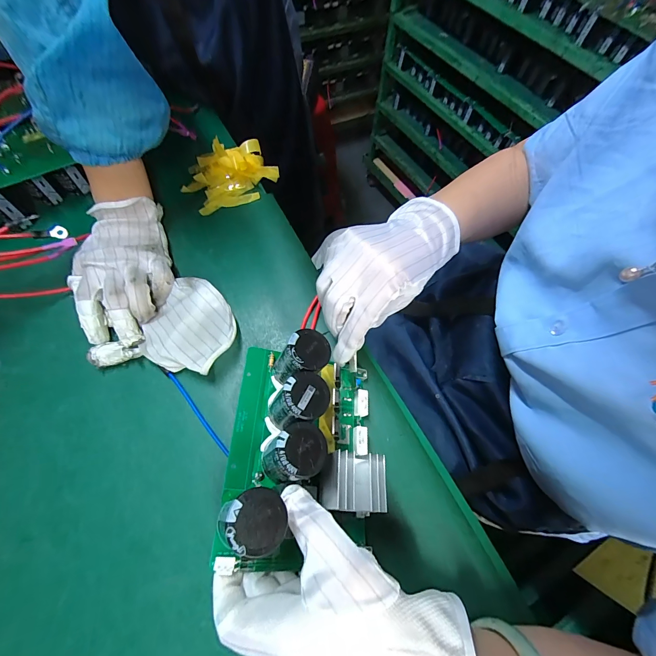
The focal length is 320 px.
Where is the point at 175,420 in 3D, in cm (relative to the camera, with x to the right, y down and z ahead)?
(-14.0, 8.5, 29.3)

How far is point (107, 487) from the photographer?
0.267 metres

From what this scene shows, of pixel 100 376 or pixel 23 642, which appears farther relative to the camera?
pixel 100 376

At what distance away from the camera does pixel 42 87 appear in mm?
250

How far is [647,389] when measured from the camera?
0.625 ft

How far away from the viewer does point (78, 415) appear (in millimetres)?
296

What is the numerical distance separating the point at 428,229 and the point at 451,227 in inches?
1.06

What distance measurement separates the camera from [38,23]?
9.31 inches

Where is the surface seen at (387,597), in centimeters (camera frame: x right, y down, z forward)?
(3.2, 14.4, 17.1)

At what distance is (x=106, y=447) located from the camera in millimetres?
282

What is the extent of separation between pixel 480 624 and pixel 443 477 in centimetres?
9.4

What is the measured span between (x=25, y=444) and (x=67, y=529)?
0.088m

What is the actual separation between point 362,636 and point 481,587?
132 millimetres

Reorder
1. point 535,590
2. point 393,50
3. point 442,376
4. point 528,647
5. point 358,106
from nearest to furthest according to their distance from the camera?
point 528,647 → point 442,376 → point 535,590 → point 393,50 → point 358,106

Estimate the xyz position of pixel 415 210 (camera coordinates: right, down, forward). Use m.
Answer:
(0.080, -0.108, 0.291)

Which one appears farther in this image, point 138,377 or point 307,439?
point 138,377

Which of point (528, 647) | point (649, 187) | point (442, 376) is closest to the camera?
point (528, 647)

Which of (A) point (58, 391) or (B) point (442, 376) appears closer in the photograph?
(A) point (58, 391)

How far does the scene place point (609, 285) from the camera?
0.222 metres

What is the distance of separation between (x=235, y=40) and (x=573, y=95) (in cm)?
75.2

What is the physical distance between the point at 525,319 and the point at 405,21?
3.524 feet

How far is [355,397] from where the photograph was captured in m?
0.290

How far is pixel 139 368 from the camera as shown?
31.4 centimetres
